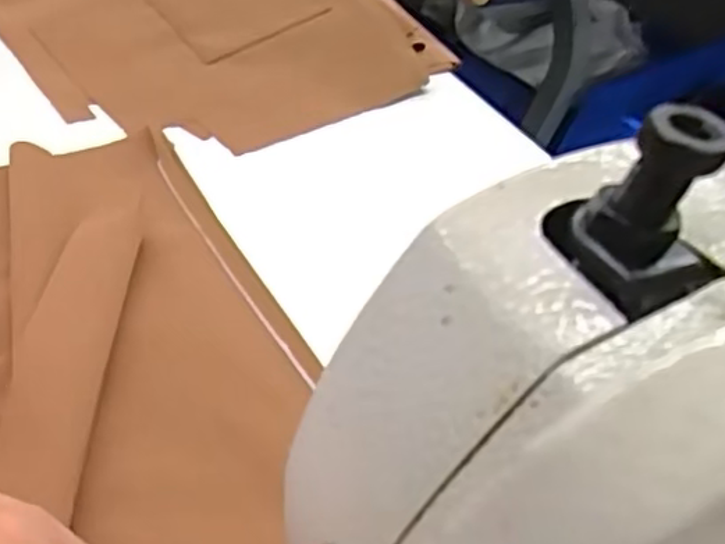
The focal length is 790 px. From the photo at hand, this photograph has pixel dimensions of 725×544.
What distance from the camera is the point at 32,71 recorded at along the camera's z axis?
1.644ft

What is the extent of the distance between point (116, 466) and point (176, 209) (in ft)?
0.557

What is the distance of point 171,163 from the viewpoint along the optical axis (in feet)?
1.539

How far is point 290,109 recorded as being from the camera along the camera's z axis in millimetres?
521

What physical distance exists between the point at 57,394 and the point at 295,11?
0.369 m

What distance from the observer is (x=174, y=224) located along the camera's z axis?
42.6cm

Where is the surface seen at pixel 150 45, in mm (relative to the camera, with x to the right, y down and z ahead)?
(-150, -160, 546)

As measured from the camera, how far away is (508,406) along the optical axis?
10.9 cm

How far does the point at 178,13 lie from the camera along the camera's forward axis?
1.868ft

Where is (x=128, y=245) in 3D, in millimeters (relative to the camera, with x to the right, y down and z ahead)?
(-123, -14, 402)

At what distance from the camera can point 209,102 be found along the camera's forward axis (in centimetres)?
52.3

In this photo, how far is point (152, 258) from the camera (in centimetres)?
40.3

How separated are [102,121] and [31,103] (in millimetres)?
46

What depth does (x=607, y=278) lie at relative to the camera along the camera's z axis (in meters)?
0.111

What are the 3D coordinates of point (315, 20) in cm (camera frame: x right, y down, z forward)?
(-3.9, -18.1, 58.9)
